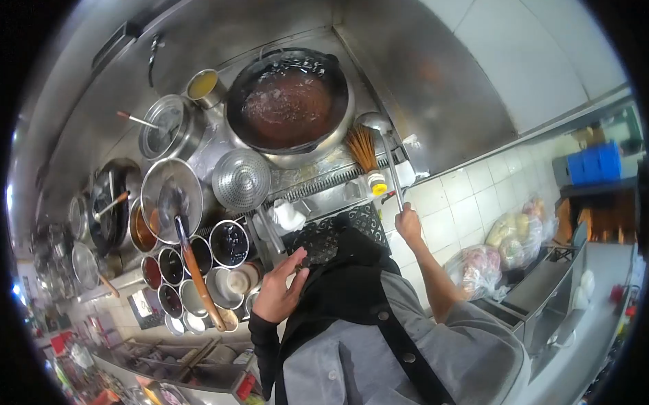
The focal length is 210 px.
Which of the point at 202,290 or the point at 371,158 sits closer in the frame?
the point at 202,290

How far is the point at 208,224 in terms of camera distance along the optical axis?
2.205 feet

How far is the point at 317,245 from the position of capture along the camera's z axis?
1529mm

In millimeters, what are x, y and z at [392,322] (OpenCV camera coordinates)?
(88, 156, 233)

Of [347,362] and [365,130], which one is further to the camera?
[365,130]

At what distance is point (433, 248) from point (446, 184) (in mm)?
535

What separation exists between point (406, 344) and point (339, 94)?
0.801 m

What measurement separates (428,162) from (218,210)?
834 millimetres

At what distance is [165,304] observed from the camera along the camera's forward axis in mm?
675

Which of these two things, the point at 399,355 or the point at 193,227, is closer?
the point at 399,355

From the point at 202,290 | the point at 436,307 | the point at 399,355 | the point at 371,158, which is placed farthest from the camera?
the point at 371,158

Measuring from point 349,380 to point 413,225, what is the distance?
0.535 meters

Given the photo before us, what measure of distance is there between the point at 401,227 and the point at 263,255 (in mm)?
497

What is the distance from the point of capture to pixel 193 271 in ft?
1.914

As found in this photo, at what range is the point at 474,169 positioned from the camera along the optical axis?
152.2cm

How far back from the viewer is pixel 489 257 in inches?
49.35

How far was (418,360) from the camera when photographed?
0.163 m

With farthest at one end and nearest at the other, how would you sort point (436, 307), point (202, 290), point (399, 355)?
point (202, 290) > point (436, 307) > point (399, 355)

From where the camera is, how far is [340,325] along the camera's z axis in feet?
0.880

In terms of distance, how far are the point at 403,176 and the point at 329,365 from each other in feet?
2.395

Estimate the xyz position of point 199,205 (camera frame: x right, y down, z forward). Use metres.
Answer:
(-0.404, 0.007, 0.596)

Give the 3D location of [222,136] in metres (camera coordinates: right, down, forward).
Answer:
(-0.464, -0.304, 0.849)

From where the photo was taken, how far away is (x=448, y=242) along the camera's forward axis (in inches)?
60.14
